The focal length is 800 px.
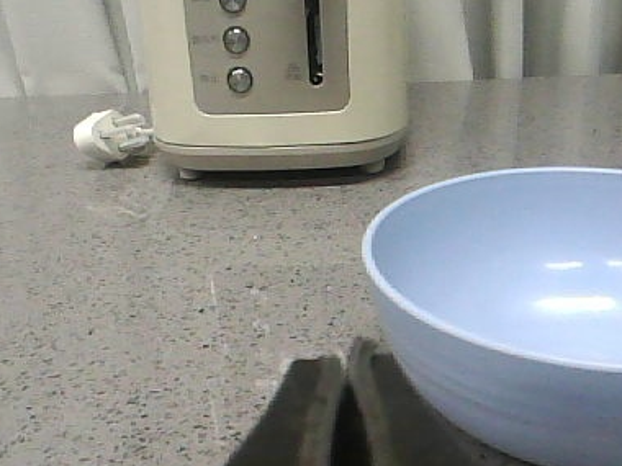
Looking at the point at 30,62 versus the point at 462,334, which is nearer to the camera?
the point at 462,334

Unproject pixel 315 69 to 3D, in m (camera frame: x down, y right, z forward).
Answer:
(-0.086, 0.002, 0.419)

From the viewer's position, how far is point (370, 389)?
4.07 inches

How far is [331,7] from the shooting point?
1.331ft

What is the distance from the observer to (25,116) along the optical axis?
63.6 cm

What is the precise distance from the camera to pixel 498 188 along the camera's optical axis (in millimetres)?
293

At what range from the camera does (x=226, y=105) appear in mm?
431

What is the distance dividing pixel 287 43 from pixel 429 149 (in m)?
0.133

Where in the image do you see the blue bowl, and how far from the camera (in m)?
(609, 313), 0.287 m

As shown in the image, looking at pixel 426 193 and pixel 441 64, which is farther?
pixel 441 64

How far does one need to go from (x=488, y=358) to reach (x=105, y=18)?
22.28 inches

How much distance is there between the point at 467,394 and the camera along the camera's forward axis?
0.674 feet

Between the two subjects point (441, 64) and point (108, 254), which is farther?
point (441, 64)

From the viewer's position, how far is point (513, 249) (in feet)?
0.970

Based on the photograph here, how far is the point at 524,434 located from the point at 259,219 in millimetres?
234

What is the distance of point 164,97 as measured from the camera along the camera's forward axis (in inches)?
17.35

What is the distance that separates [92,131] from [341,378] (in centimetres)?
40.7

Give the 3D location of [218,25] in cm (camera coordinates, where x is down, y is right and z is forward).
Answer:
(-10.7, -4.7, 41.4)
